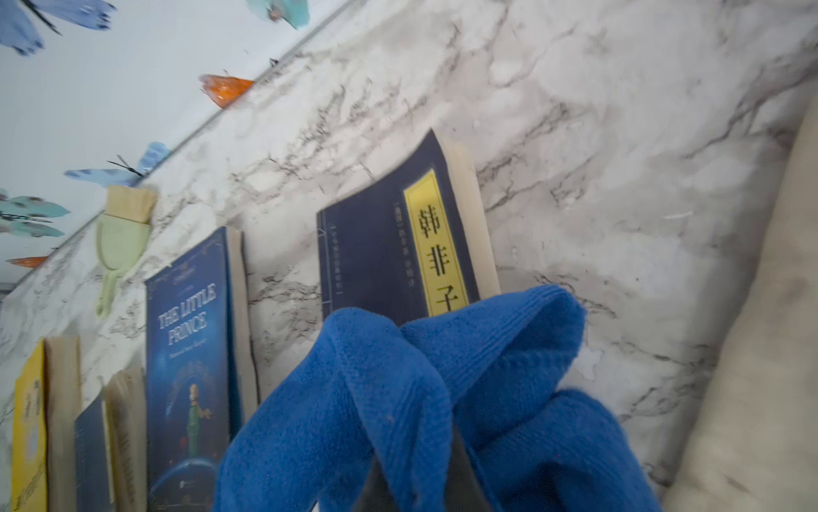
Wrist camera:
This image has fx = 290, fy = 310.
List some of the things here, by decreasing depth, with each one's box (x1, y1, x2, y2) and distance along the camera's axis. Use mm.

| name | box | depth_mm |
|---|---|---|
| dark blue book | [74, 393, 116, 512] | 288 |
| dark blue book | [146, 227, 258, 511] | 245 |
| dark blue book | [317, 131, 499, 325] | 178 |

